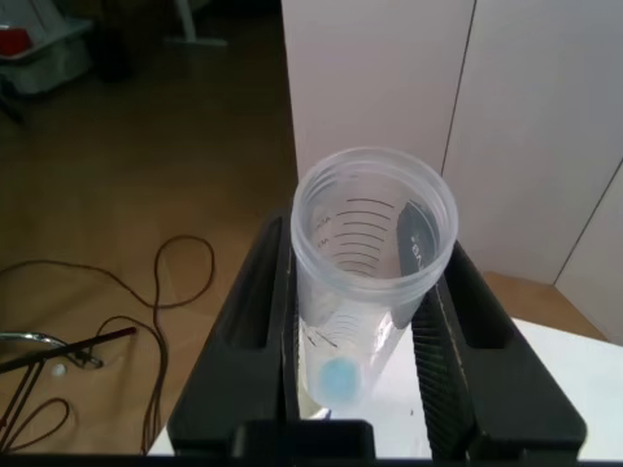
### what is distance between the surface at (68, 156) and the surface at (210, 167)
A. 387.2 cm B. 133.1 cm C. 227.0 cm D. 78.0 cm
D

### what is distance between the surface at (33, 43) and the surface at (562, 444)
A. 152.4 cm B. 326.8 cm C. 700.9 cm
B

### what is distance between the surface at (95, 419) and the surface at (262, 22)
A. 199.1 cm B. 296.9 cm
B

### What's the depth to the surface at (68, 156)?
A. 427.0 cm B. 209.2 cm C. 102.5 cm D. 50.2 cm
B

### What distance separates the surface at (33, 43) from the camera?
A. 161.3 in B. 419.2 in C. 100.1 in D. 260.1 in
C

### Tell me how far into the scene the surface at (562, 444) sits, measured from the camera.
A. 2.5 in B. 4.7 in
A

